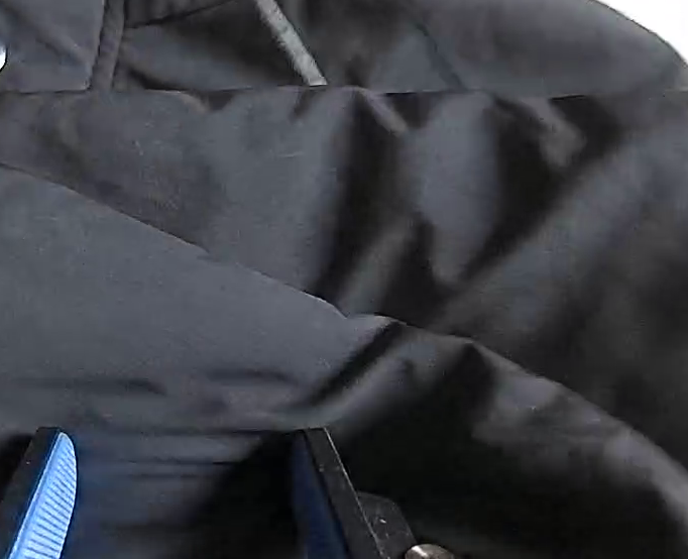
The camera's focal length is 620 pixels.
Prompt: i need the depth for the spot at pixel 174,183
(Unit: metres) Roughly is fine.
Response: Around 0.13 m.

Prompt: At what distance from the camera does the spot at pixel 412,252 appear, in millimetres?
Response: Around 131 mm.

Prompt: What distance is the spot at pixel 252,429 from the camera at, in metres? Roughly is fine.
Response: Around 0.11 m.

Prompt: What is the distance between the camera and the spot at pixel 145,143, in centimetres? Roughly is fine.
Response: Around 13 cm.

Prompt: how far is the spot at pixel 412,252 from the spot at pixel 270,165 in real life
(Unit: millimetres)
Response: Around 35 mm.

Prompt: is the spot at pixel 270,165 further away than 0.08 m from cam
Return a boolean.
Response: True

